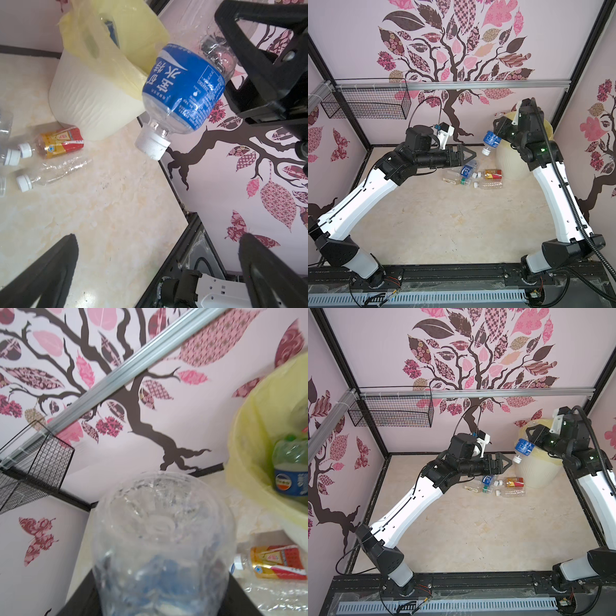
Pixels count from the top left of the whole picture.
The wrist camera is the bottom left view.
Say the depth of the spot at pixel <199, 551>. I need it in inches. approximately 3.2in
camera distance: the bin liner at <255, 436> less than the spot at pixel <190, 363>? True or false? true
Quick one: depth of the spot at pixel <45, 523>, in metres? approximately 0.805m
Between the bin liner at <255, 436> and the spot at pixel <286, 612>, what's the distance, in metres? approximately 0.332m
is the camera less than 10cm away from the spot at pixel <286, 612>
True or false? false
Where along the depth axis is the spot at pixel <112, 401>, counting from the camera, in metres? approximately 0.486m
